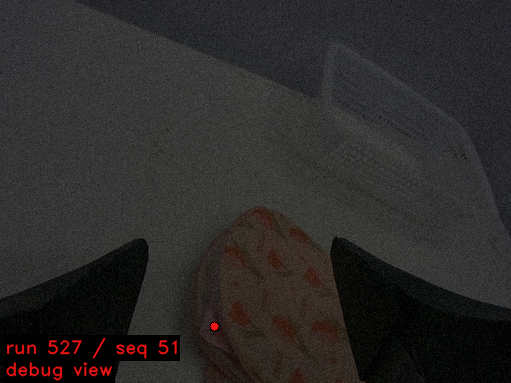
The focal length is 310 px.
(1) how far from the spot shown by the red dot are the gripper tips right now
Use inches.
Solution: 5.7 inches
